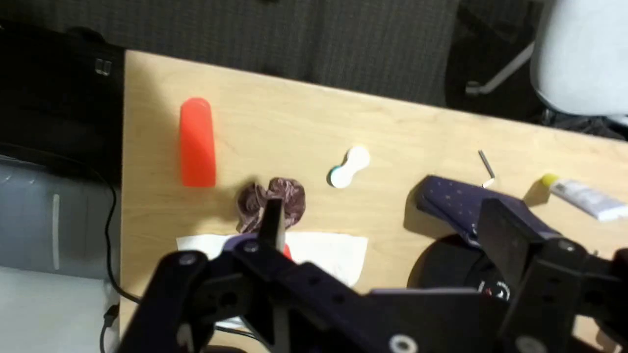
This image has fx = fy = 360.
In this image, the spot at (62, 234) is behind the spot at (328, 150) by roughly 554 mm.
Going straight from the spot at (416, 183) to the spot at (249, 335) covers 353 mm.
Between the spot at (214, 78) and the spot at (95, 52), the object deeper in the scene is the spot at (95, 52).
The spot at (249, 335) lies at roughly 571 mm from the camera.
